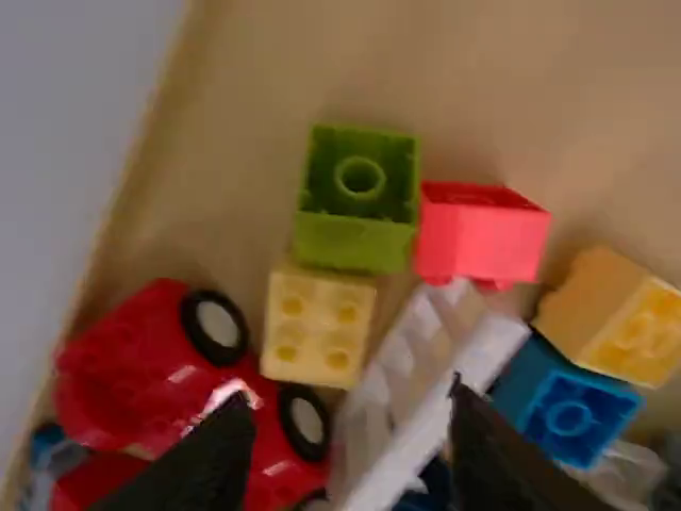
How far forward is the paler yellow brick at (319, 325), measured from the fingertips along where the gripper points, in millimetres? About 38 millimetres along the axis.
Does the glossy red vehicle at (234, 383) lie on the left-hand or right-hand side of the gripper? The answer is left.
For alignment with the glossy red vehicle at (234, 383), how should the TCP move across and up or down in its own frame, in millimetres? Move 38 millimetres left and 22 millimetres down.
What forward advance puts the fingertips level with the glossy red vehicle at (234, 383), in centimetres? It's 3.3 centimetres.
